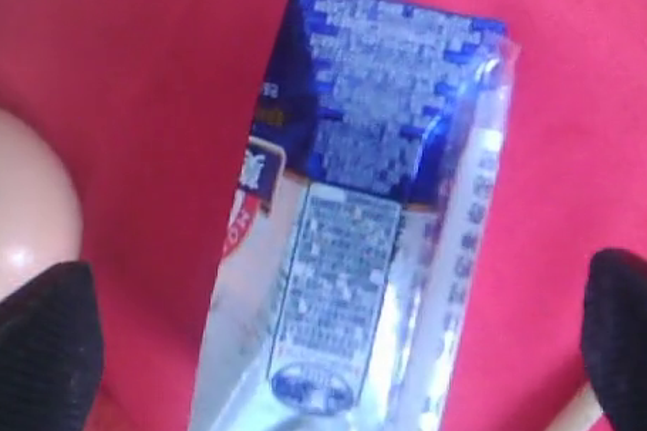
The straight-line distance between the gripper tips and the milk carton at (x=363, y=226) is 0.7 inches.
